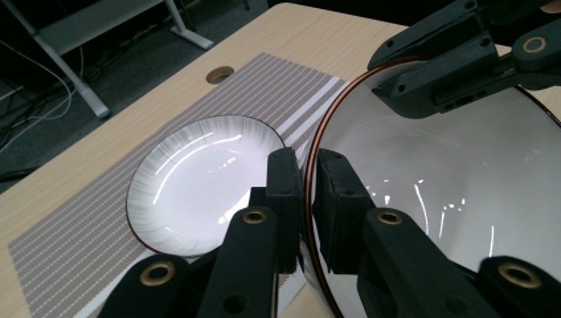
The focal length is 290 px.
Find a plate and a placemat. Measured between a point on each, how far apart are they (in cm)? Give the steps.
Plate: at (197, 175), depth ≈ 34.4 cm
Placemat: at (74, 255), depth ≈ 31.6 cm
Difference in the image plane ≈ 15.6 cm
Depth difference = 34.4 − 31.6 = 2.8 cm
Straight-line distance = √(difference in the image plane² + depth difference²) = √(15.6² + 2.8²) = 15.8 cm
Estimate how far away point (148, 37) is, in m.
2.196
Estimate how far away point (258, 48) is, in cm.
51.7
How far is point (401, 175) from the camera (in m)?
0.152
